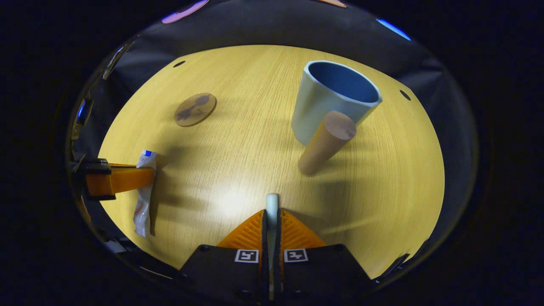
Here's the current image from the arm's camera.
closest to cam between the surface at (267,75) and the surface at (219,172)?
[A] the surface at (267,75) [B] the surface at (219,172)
B
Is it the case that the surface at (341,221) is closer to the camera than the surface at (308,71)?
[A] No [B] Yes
A
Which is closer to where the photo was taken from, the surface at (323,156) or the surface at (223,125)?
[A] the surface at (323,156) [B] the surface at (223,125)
A
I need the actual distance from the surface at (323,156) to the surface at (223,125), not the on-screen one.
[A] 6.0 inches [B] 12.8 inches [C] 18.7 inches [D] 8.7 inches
A
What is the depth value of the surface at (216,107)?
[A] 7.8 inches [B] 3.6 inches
A
